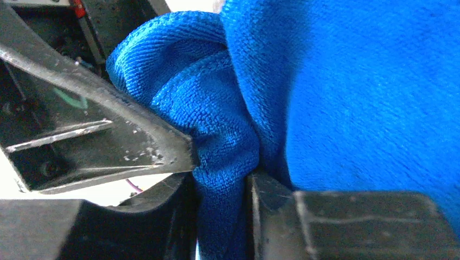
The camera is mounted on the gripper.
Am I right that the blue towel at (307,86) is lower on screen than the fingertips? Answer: No.
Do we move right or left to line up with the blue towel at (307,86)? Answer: The answer is right.
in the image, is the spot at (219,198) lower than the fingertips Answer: Yes.
